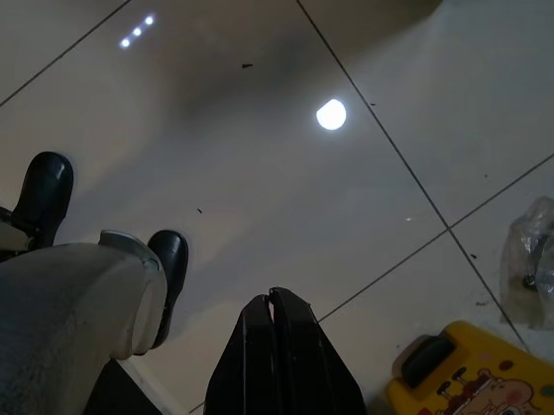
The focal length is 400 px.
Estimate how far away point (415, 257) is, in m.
0.657
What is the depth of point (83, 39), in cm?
60.5
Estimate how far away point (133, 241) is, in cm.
34.1
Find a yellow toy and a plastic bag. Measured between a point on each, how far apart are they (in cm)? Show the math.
Yellow toy: at (471, 396), depth ≈ 53.3 cm
Plastic bag: at (528, 250), depth ≈ 64.2 cm
Offset in the image plane ≈ 24.7 cm
Depth offset = 64.2 - 53.3 = 10.9 cm
Distance = √(offset in the image plane² + depth offset²) = √(24.7² + 10.9²) = 27.0 cm
